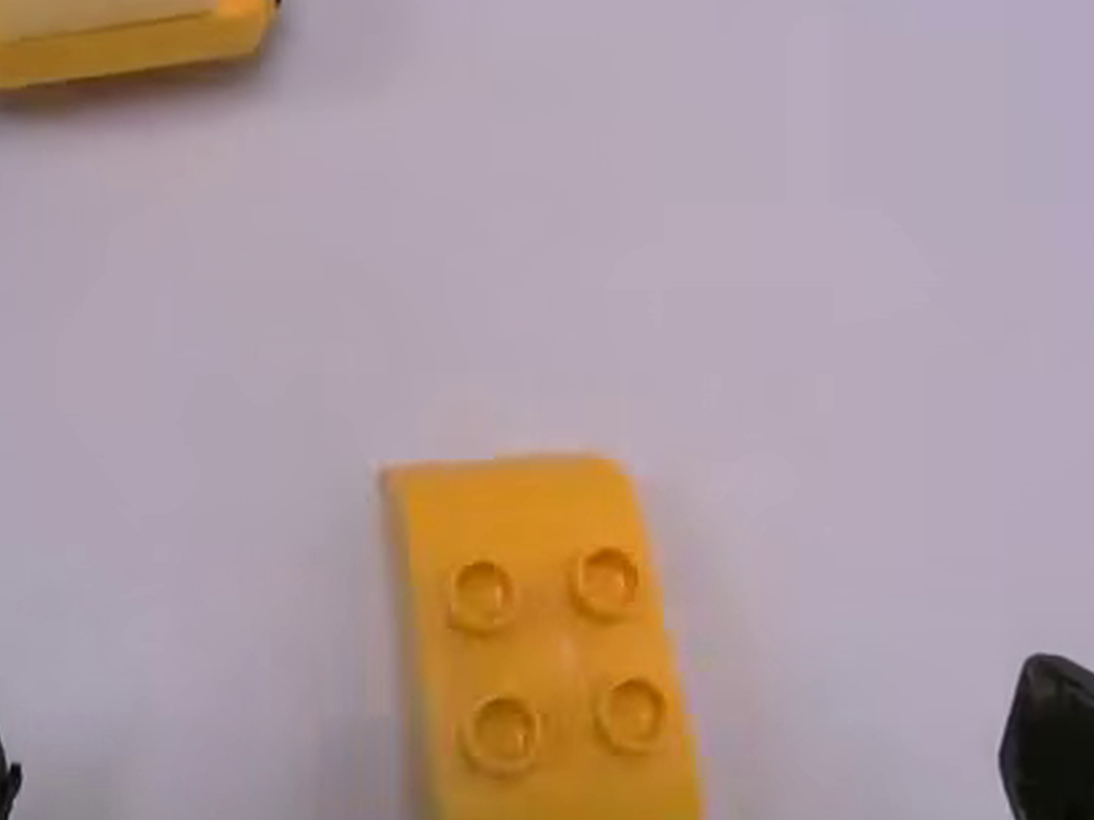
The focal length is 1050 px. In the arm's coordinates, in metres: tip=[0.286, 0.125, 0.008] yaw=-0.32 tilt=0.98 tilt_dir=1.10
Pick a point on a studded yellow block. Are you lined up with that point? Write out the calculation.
Studded yellow block: at (556, 754)
Spot straight below the gripper: (455, 763)
Offset right in the image: about 0.012 m
Offset up in the image: about 0.001 m
Image right, in the arm's axes = (cos(yaw), sin(yaw)) = (cos(-0.32), sin(-0.32)) = (0.949, -0.315)
Image up, in the arm's axes = (-sin(yaw), cos(yaw)) = (0.315, 0.949)
Move = offset right * image right + offset up * image up = 0.012 * (0.949, -0.315) + 0.001 * (0.315, 0.949) = (0.012, -0.003) m
New position = tip + move = (0.286, 0.125) + (0.012, -0.003) = (0.298, 0.122) m
Length of the move = sqrt(0.012^2 + (-0.003)^2) = 0.012 m
Lined up (within 0.02 m)? 0.012 < 0.02, so yes
